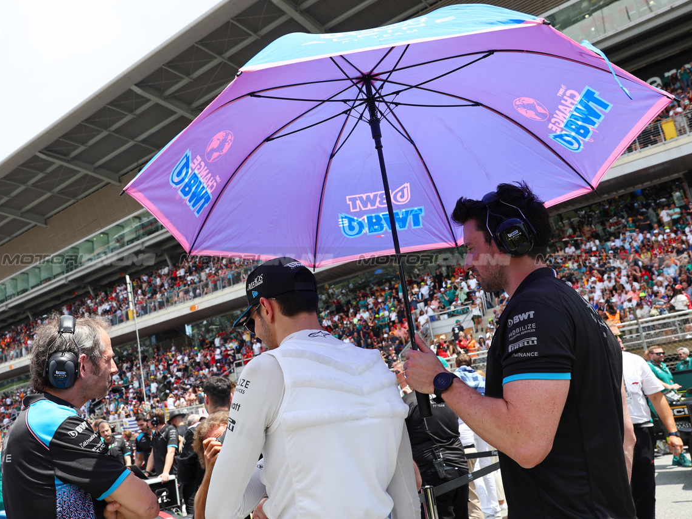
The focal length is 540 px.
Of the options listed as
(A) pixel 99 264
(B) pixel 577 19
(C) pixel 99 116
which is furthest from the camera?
(A) pixel 99 264

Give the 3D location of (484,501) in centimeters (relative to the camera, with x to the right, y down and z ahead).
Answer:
(154, 268, 595)

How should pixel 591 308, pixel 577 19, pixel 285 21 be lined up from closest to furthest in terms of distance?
pixel 591 308, pixel 577 19, pixel 285 21

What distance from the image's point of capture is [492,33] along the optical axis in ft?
8.19

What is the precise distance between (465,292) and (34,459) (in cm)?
1678

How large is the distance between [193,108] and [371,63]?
26582mm

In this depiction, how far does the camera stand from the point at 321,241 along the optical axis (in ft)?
11.9

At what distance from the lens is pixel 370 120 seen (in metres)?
3.00

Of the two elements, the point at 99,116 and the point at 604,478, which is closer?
the point at 604,478

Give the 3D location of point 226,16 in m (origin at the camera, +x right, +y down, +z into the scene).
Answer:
(-4.87, -9.92, 21.93)

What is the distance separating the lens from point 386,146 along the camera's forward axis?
3.50 metres

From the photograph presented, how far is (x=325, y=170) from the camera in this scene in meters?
3.51

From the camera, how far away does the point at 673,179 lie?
18848 mm

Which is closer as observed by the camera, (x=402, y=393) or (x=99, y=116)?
(x=402, y=393)

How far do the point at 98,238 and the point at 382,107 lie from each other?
33.4 metres

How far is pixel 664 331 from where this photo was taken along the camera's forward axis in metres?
11.4

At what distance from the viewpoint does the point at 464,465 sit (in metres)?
4.83

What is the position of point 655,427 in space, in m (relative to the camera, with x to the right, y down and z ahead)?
(4.09, 2.22, 7.09)

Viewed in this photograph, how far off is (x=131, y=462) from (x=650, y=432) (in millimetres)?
10340

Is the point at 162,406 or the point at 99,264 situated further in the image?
the point at 99,264

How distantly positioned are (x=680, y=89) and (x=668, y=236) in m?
6.46

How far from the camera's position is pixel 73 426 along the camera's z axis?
187 centimetres

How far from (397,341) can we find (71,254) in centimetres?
2625
